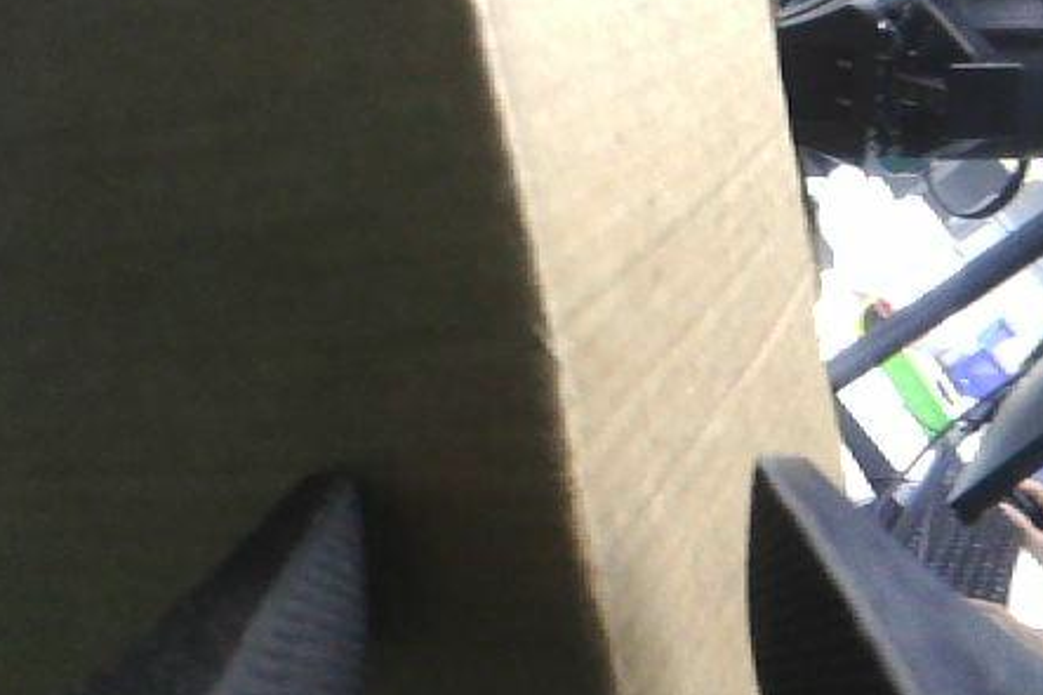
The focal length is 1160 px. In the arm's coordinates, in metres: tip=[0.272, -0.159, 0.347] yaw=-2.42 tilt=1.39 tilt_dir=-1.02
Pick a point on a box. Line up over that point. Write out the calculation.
Box: at (154, 90)
Spot straight below the gripper: (559, 550)
Gap right in the picture ≈ -0.057 m
Gap up in the picture ≈ 0.021 m
Picture right, in the arm's axes = (cos(yaw), sin(yaw)) = (cos(-2.42), sin(-2.42)) = (-0.751, -0.661)
Picture up, in the arm's axes = (-sin(yaw), cos(yaw)) = (0.661, -0.751)
Move = gap right · picture right + gap up · picture up = -0.057 · (-0.751, -0.661) + 0.021 · (0.661, -0.751) = (0.057, 0.022) m
Goal = tip + move = (0.272, -0.159) + (0.057, 0.022) = (0.329, -0.137) m
Distance to move = √(0.057² + 0.022²) = 0.061 m
Lined up to begin with (within 0.02 m)? 0.061 ≥ 0.02, so no
